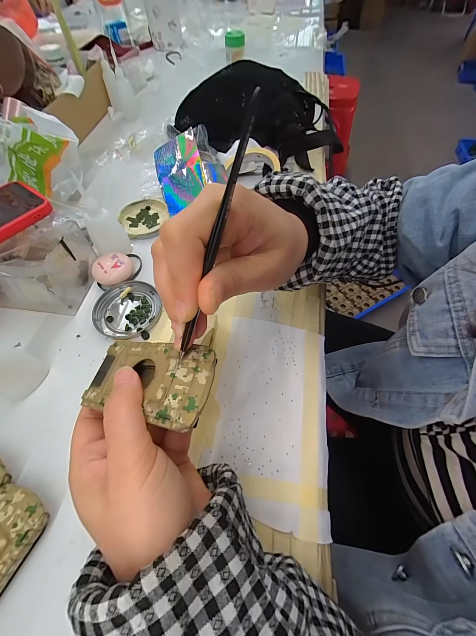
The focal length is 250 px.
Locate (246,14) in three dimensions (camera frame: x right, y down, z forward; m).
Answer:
(0.037, -1.291, 1.080)

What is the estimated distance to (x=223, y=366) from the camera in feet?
0.893

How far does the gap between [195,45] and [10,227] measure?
1.018 m

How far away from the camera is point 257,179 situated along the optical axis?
45.9 centimetres

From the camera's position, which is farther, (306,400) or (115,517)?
(306,400)

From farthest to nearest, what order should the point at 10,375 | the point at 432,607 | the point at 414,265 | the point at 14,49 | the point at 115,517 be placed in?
the point at 14,49 > the point at 414,265 > the point at 10,375 > the point at 432,607 > the point at 115,517

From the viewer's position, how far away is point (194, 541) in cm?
10.6

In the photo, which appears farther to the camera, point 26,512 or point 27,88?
point 27,88

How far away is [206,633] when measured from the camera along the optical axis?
0.320 ft

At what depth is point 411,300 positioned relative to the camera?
265mm

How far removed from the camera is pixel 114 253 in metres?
0.329

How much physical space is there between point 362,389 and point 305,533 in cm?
19.3

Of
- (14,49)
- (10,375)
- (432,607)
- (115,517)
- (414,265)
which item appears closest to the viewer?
(115,517)

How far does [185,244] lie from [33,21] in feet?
2.990

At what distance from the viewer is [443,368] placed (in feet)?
0.727

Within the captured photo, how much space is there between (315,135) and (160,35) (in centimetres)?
78.5

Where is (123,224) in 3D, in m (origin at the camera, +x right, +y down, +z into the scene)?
(-0.178, -0.144, 0.393)

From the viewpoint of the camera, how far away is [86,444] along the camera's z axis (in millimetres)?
157

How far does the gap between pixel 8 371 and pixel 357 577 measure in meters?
0.379

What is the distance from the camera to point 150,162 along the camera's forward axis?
1.574 ft

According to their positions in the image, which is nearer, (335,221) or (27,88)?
(335,221)

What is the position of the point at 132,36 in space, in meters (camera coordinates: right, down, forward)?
(-0.386, -1.032, 0.931)

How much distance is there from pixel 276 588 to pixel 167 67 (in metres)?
1.145
